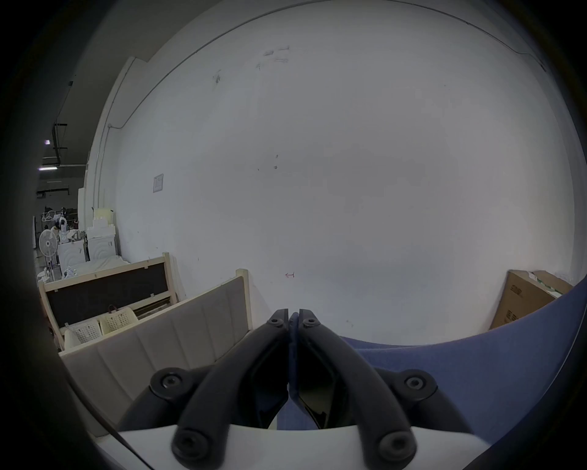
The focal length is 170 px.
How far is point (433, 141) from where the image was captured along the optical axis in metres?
0.535

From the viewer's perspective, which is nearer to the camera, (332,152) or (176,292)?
(332,152)

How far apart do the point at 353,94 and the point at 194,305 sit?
1.211 metres

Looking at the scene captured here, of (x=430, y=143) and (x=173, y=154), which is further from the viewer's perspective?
(x=173, y=154)

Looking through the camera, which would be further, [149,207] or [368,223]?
[149,207]

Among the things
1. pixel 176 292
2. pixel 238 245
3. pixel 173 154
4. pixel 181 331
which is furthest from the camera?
pixel 176 292

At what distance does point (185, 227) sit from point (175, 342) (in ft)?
2.979

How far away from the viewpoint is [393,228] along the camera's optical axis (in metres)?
0.671

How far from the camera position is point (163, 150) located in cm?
123.6

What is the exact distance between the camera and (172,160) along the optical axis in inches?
46.15

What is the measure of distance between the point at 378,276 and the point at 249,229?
0.706 meters

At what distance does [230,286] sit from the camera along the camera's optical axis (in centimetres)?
82.5

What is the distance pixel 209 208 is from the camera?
3.399 ft

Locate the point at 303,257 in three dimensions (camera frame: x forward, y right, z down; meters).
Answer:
(0.839, 0.047, 0.108)

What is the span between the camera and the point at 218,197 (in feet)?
3.275

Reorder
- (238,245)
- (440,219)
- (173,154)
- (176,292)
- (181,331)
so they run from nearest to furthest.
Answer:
(181,331) → (440,219) → (238,245) → (173,154) → (176,292)

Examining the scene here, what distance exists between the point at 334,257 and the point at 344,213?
8.11 inches

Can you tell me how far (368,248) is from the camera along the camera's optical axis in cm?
72.2

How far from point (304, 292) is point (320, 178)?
1.861 feet

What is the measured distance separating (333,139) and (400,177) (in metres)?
0.352

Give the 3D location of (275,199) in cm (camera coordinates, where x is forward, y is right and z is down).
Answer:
(86.0, -9.3, -18.3)

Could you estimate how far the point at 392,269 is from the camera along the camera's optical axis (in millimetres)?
689

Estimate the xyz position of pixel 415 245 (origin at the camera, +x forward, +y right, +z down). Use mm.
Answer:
(638, 532, 45)
